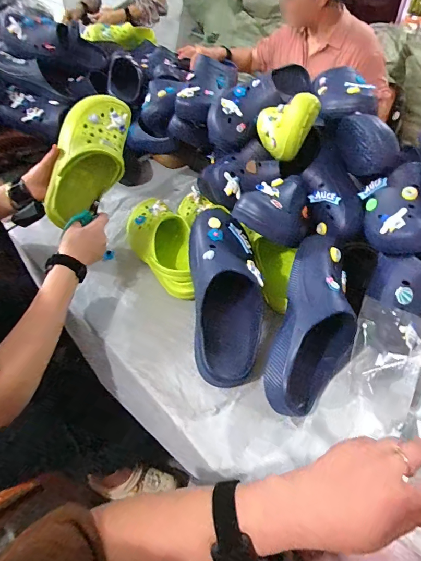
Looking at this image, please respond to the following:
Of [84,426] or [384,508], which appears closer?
[384,508]

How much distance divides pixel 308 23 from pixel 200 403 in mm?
1292

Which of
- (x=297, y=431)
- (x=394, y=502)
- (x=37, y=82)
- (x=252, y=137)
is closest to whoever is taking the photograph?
(x=394, y=502)

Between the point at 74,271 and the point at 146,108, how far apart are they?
1.969 ft

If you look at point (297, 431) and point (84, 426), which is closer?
point (297, 431)

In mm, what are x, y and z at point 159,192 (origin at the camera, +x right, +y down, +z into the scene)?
(-143, -253, 1002)

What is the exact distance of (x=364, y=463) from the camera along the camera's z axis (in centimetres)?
32.6

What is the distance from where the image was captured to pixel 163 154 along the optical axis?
1037 mm

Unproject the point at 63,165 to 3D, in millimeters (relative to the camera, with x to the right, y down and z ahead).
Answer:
(-279, -222, 675)

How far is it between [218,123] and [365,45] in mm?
744

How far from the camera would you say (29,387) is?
0.54m

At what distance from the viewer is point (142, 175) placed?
1.06m

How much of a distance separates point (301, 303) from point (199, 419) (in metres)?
0.23

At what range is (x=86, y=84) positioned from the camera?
1.10 m

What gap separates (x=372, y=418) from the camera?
457 millimetres

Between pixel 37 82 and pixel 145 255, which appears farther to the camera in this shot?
pixel 37 82

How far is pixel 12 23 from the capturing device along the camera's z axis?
989 mm

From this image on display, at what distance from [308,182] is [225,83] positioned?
1.435 feet

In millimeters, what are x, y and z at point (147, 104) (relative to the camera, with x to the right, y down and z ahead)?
(-180, -511, 990)

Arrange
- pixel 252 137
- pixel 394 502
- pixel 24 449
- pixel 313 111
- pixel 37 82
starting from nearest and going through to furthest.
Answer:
pixel 394 502
pixel 313 111
pixel 24 449
pixel 252 137
pixel 37 82

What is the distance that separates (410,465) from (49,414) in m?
0.64

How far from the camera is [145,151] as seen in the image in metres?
1.03

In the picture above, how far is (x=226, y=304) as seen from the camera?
583mm
